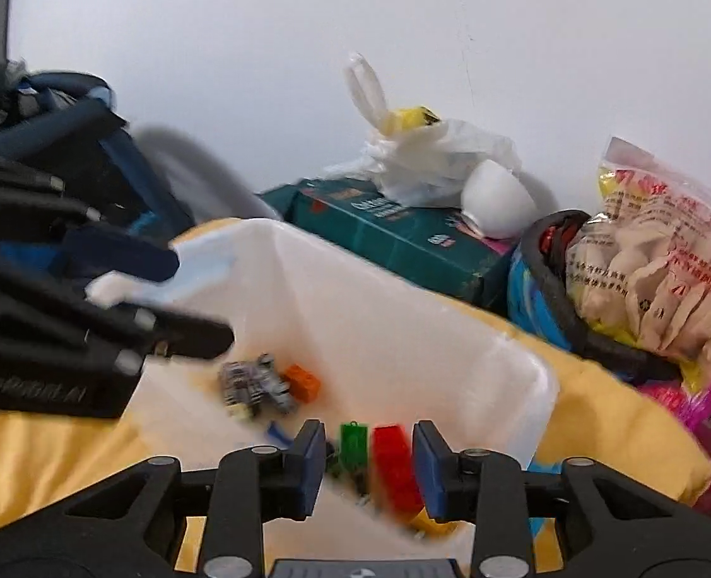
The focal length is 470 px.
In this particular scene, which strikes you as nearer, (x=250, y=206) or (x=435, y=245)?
(x=435, y=245)

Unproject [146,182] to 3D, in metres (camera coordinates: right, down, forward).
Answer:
(-0.358, -0.186, 0.738)

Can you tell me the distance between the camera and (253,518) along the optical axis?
0.068 m

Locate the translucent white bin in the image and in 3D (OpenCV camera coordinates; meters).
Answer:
(349, 302), at (-0.004, 0.010, 0.366)

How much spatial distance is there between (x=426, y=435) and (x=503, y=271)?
1.391ft

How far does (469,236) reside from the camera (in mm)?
549

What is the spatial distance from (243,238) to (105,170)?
0.481 metres

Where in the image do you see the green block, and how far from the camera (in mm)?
(355, 445), 358 mm

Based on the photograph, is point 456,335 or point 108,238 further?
point 456,335

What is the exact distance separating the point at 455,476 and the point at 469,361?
23.1cm

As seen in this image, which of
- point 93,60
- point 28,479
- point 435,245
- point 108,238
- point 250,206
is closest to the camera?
point 108,238

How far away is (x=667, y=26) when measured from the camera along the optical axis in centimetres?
39.9

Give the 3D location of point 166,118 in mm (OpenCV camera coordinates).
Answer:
(-449, -409, 1007)

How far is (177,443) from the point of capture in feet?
0.944

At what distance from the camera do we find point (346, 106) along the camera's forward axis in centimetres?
72.7

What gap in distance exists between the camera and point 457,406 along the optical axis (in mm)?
337

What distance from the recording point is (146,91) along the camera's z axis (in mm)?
1015

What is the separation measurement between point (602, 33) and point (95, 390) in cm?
61.0

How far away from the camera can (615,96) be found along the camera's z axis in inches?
18.93
